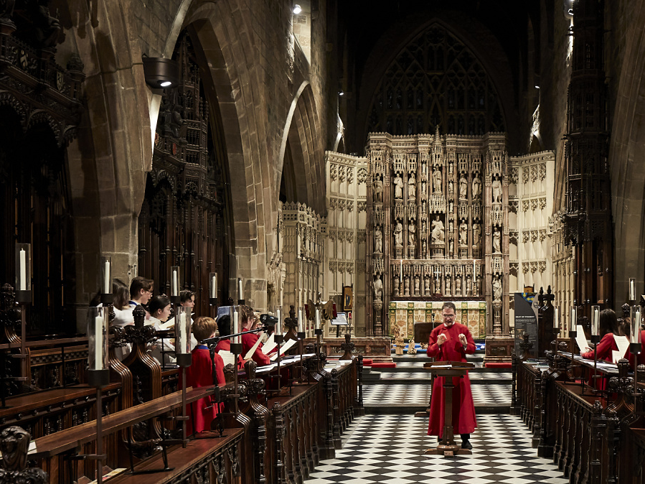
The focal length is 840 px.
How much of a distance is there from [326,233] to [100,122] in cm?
1374

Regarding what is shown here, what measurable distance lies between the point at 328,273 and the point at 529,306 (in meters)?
8.28

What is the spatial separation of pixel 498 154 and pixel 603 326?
16406mm

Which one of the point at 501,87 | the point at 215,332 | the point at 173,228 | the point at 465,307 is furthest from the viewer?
the point at 501,87

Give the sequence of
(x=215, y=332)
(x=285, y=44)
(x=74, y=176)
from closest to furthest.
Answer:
(x=215, y=332), (x=74, y=176), (x=285, y=44)

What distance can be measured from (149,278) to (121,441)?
669 centimetres

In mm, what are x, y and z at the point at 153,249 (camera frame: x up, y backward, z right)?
(-106, -12247, -2335)

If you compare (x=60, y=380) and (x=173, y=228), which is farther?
(x=173, y=228)

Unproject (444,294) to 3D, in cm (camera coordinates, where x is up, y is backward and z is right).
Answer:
(-149, -2386, 348)

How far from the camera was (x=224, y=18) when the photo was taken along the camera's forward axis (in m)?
14.3

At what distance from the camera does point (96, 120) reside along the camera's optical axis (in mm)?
9791

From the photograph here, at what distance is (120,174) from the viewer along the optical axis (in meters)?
9.99

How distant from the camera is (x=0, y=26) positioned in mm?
7640

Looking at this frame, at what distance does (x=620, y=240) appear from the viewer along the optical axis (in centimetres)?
1459

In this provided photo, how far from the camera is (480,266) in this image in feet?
77.3

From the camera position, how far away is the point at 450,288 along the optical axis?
23.7 m

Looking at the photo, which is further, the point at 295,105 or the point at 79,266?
the point at 295,105

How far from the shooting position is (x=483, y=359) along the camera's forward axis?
64.5 ft

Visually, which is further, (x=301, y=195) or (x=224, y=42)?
(x=301, y=195)

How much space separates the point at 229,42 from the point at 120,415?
1110cm

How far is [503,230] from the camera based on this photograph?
23.3 metres

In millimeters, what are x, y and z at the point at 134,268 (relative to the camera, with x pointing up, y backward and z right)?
(-314, -10181, -2158)

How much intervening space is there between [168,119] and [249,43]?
3767mm
